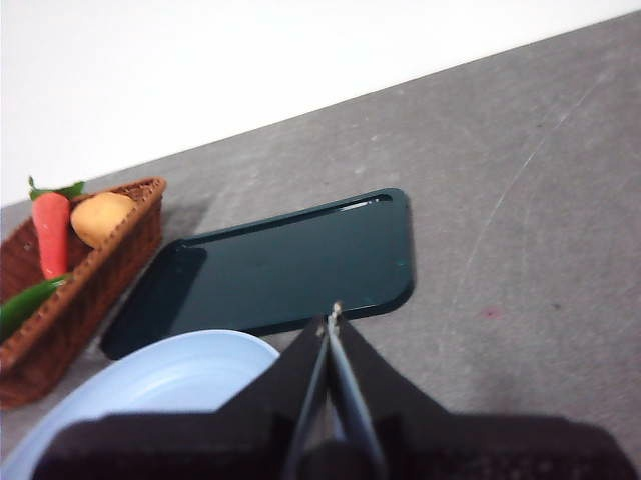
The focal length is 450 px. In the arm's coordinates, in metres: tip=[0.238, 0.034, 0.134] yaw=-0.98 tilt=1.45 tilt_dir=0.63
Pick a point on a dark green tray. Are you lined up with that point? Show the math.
Dark green tray: pixel (258, 277)
Going straight down, the gripper lands: below the image
Gap right in the image ≈ -0.096 m
Gap up in the image ≈ 0.229 m
Image right, in the arm's axes = (cos(yaw), sin(yaw)) = (cos(-0.98), sin(-0.98)) = (0.557, -0.830)
Image up, in the arm's axes = (-sin(yaw), cos(yaw)) = (0.830, 0.557)
Move = gap right × image right + gap up × image up = -0.096 × (0.557, -0.830) + 0.229 × (0.830, 0.557) = (0.137, 0.207) m
Target = tip + move = (0.238, 0.034) + (0.137, 0.207) = (0.375, 0.241) m
Length of the move = √(0.137² + 0.207²) = 0.248 m
Lined up (within 0.02 m)? 0.248 ≥ 0.02, so no
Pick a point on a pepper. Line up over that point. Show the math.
Pepper: pixel (21, 305)
Going straight down, the gripper lands: below the image
Gap right in the image ≈ -0.318 m
Gap up in the image ≈ 0.241 m
Image right, in the arm's axes = (cos(yaw), sin(yaw)) = (cos(-0.98), sin(-0.98)) = (0.557, -0.830)
Image up, in the arm's axes = (-sin(yaw), cos(yaw)) = (0.830, 0.557)
Move = gap right × image right + gap up × image up = -0.318 × (0.557, -0.830) + 0.241 × (0.830, 0.557) = (0.023, 0.398) m
Target = tip + move = (0.238, 0.034) + (0.023, 0.398) = (0.261, 0.432) m
Length of the move = √(0.023² + 0.398²) = 0.399 m
Lined up to begin with (within 0.02 m)? 0.399 ≥ 0.02, so no
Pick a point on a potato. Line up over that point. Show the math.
Potato: pixel (101, 212)
Going straight down, the gripper lands: below the image
Gap right in the image ≈ -0.262 m
Gap up in the image ≈ 0.337 m
Image right, in the arm's axes = (cos(yaw), sin(yaw)) = (cos(-0.98), sin(-0.98)) = (0.557, -0.830)
Image up, in the arm's axes = (-sin(yaw), cos(yaw)) = (0.830, 0.557)
Move = gap right × image right + gap up × image up = -0.262 × (0.557, -0.830) + 0.337 × (0.830, 0.557) = (0.134, 0.405) m
Target = tip + move = (0.238, 0.034) + (0.134, 0.405) = (0.372, 0.439) m
Length of the move = √(0.134² + 0.405²) = 0.427 m
Lined up to begin with (within 0.02 m)? 0.427 ≥ 0.02, so no
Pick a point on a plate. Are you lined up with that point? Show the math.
Plate: pixel (190, 372)
Going straight down, the gripper lands: below the image
Gap right in the image ≈ -0.137 m
Gap up in the image ≈ 0.140 m
Image right, in the arm's axes = (cos(yaw), sin(yaw)) = (cos(-0.98), sin(-0.98)) = (0.557, -0.830)
Image up, in the arm's axes = (-sin(yaw), cos(yaw)) = (0.830, 0.557)
Move = gap right × image right + gap up × image up = -0.137 × (0.557, -0.830) + 0.140 × (0.830, 0.557) = (0.040, 0.192) m
Target = tip + move = (0.238, 0.034) + (0.040, 0.192) = (0.278, 0.226) m
Length of the move = √(0.040² + 0.192²) = 0.196 m
Lined up (within 0.02 m)? 0.196 ≥ 0.02, so no
